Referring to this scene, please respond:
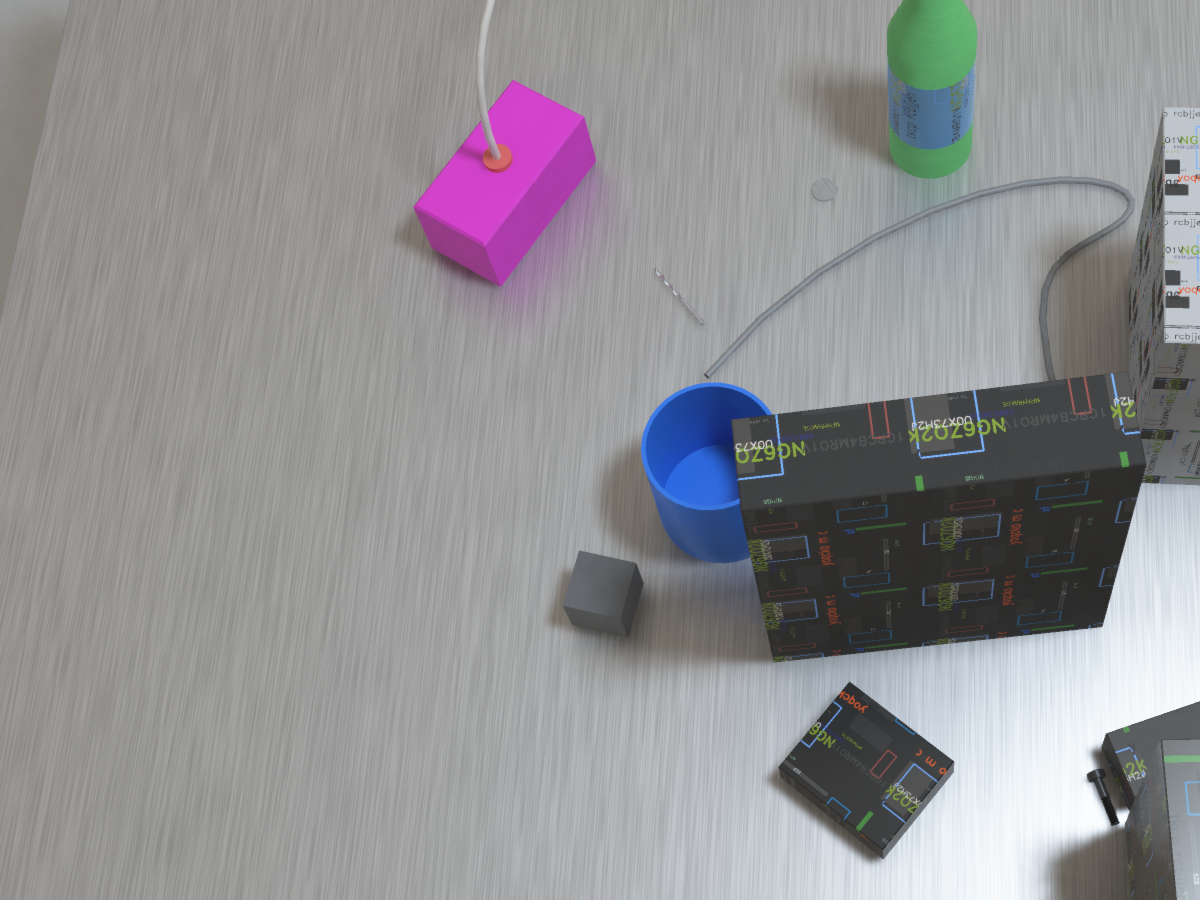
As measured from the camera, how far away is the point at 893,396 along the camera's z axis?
1373 millimetres

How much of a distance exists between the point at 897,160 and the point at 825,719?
430 mm

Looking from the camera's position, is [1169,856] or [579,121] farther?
[579,121]

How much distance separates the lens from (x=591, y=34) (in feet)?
5.027

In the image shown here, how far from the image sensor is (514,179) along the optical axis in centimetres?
141.4

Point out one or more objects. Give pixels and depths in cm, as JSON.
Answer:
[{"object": "block", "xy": [603, 593], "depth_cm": 130.4}, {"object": "mug", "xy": [699, 468], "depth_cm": 136.9}]

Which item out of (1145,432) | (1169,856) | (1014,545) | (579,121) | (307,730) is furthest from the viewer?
(579,121)

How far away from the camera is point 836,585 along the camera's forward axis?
3.869ft

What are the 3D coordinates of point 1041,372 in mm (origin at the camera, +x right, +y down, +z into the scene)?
(305, -54, 1364)

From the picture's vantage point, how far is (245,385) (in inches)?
57.18

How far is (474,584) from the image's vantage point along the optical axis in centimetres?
136.3

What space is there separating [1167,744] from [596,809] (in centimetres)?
39.4

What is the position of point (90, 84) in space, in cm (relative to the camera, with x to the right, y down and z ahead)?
(-40.9, -29.4, 158.4)

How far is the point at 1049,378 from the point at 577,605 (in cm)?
36.2

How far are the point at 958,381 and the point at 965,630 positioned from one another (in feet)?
0.627

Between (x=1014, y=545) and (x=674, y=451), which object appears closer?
(x=1014, y=545)

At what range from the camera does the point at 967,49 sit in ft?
4.301

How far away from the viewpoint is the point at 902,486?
3.458 feet
